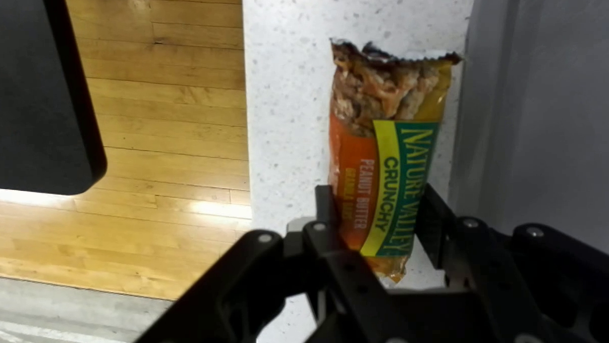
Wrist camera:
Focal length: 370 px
**Question:** how far between the orange-wrapped granola bar at pixel (386,147) and the spot at pixel (182,246)
**Answer:** about 141.6 cm

**Question:** Compare the depth of the orange-wrapped granola bar at pixel (386,147) and the spot at pixel (6,183); which is closer to the camera?
**Answer:** the orange-wrapped granola bar at pixel (386,147)

**Question:** So how far away from us is the spot at pixel (52,287) in this picture?
**Answer:** about 163.4 cm

**Question:** Give me the range from the camera to the spot at pixel (235,149).
**Answer:** about 119.3 cm

